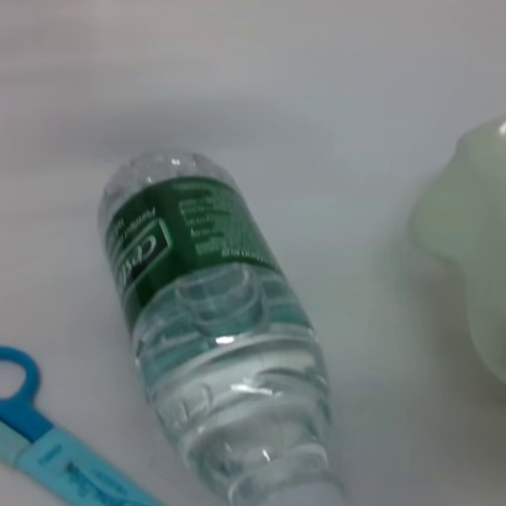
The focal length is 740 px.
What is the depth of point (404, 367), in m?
0.294
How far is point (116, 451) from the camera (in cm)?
26.2
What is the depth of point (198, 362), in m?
0.227
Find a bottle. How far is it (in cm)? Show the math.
Location: (228, 359)
Endpoints: (147, 394), (316, 342)
Apparent size = √((316 - 147)² + (394 - 342)²) = 177 px
Actual size ≈ 5.6 cm
Depth = focal length × actual size / apparent size = 740 × 5.6 / 177 = 23.4 cm
